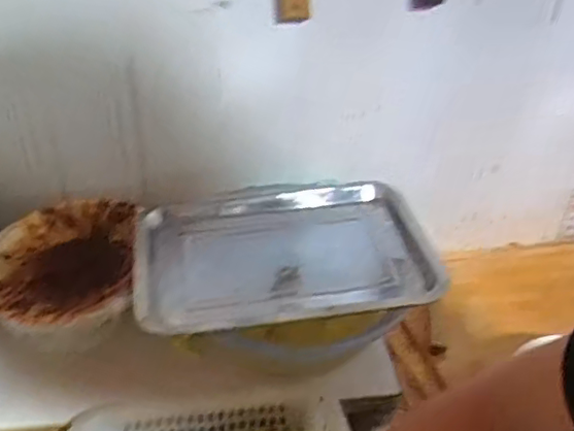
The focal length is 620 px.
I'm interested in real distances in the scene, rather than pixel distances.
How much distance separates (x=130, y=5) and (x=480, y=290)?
1.932 ft

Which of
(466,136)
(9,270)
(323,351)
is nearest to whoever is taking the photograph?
(323,351)

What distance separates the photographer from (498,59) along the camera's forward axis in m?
0.789

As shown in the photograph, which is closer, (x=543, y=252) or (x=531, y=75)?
(x=531, y=75)

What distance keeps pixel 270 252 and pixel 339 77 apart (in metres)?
0.236

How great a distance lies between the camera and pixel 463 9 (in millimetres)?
720

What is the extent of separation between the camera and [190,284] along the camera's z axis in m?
0.625

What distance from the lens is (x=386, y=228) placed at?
2.230 feet

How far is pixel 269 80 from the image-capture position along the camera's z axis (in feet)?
2.506

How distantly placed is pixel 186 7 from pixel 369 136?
0.988 feet

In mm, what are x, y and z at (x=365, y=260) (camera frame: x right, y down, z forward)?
(83, 48, 659)

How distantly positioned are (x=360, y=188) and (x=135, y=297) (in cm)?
29.2

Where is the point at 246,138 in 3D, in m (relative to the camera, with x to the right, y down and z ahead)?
(-0.055, -0.105, 0.841)

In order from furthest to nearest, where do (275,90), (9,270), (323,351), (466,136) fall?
(466,136) > (275,90) > (9,270) > (323,351)

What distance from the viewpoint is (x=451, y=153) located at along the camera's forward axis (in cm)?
86.1

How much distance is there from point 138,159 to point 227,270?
240mm

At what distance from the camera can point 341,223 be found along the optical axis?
706 millimetres

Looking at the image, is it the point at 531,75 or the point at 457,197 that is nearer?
the point at 531,75

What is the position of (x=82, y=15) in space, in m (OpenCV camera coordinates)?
(-0.236, -0.231, 0.709)

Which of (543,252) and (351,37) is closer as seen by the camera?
(351,37)

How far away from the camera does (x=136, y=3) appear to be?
2.232 ft

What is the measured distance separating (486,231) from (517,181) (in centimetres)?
8.6

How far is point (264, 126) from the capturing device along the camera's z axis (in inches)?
32.56
